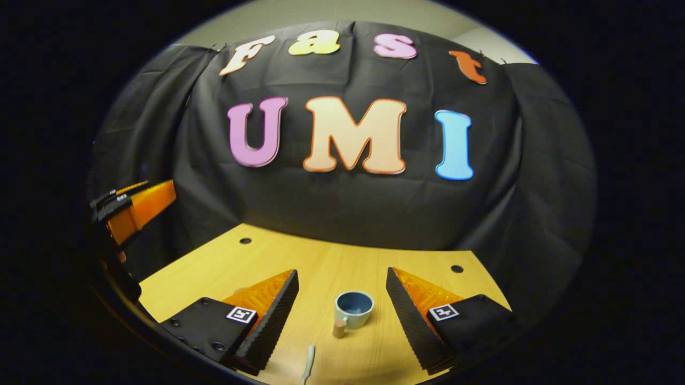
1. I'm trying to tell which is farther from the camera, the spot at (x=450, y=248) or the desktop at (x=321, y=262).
The spot at (x=450, y=248) is more distant.
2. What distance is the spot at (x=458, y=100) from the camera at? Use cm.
The spot at (x=458, y=100) sits about 43.9 centimeters away.
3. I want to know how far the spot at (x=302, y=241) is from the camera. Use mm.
About 658 millimeters from the camera.
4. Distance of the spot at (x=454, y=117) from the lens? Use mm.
About 463 millimeters from the camera.
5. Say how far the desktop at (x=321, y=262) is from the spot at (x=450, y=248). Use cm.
Looks like 55.6 centimeters.
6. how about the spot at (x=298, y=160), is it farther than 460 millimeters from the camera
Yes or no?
Yes
